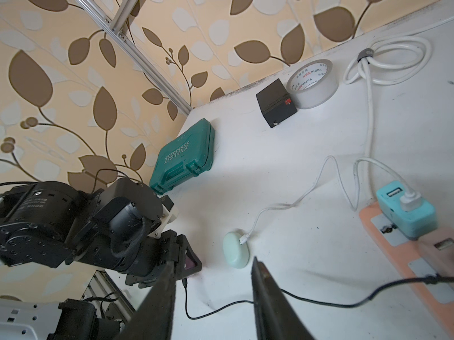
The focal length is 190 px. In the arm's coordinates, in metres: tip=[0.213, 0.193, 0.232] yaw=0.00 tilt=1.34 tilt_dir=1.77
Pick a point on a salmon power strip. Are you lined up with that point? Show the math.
Salmon power strip: pixel (402, 259)
Spot straight below the gripper: (340, 333)
Offset right in the image: about 0.088 m
Offset up in the image: about 0.049 m
Image right, in the arm's axes = (cos(yaw), sin(yaw)) = (cos(0.00), sin(0.00)) = (1.000, 0.000)
Image up, in the arm's axes = (-sin(yaw), cos(yaw)) = (0.000, 1.000)
Move = offset right * image right + offset up * image up = 0.088 * (1.000, 0.000) + 0.049 * (0.000, 1.000) = (0.088, 0.049) m
New position = tip + move = (0.213, 0.193) + (0.088, 0.049) = (0.301, 0.242) m
Distance to move = sqrt(0.088^2 + 0.049^2) = 0.101 m
Lined up (within 0.02 m)? 0.101 >= 0.02, so no
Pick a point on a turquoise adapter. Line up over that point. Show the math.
Turquoise adapter: pixel (410, 215)
Spot straight below the gripper: (340, 333)
Offset right in the image: about 0.109 m
Offset up in the image: about 0.069 m
Image right, in the arm's axes = (cos(yaw), sin(yaw)) = (cos(0.00), sin(0.00)) = (1.000, 0.000)
Image up, in the arm's axes = (-sin(yaw), cos(yaw)) = (0.000, 1.000)
Move = offset right * image right + offset up * image up = 0.109 * (1.000, 0.000) + 0.069 * (0.000, 1.000) = (0.109, 0.069) m
New position = tip + move = (0.213, 0.193) + (0.109, 0.069) = (0.322, 0.262) m
Distance to move = sqrt(0.109^2 + 0.069^2) = 0.129 m
Lined up to begin with (within 0.02 m)? 0.129 >= 0.02, so no
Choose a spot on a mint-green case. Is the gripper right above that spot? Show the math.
Mint-green case: pixel (235, 250)
Spot straight below the gripper: (340, 333)
Offset right in the image: about -0.116 m
Offset up in the image: about 0.113 m
Image right, in the arm's axes = (cos(yaw), sin(yaw)) = (cos(0.00), sin(0.00)) = (1.000, 0.000)
Image up, in the arm's axes = (-sin(yaw), cos(yaw)) = (0.000, 1.000)
Move = offset right * image right + offset up * image up = -0.116 * (1.000, 0.000) + 0.113 * (0.000, 1.000) = (-0.116, 0.113) m
New position = tip + move = (0.213, 0.193) + (-0.116, 0.113) = (0.097, 0.306) m
Distance to move = sqrt((-0.116)^2 + 0.113^2) = 0.162 m
Lined up (within 0.02 m)? 0.162 >= 0.02, so no
